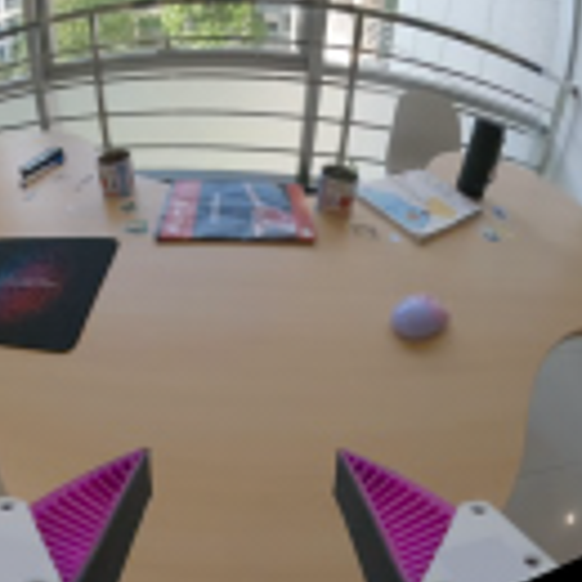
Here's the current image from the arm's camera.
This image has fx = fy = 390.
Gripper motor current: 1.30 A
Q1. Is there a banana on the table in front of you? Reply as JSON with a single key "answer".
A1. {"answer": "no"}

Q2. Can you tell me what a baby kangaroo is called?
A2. A joey

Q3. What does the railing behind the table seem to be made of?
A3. Metal

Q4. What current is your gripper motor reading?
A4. 1.30 A

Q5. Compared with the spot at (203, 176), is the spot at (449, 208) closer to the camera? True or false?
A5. true

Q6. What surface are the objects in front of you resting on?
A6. A light wooden table

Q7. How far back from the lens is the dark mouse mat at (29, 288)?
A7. 20.7 inches

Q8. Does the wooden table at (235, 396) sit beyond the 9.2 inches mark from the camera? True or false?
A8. true

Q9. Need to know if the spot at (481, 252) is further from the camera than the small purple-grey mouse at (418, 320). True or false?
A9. true

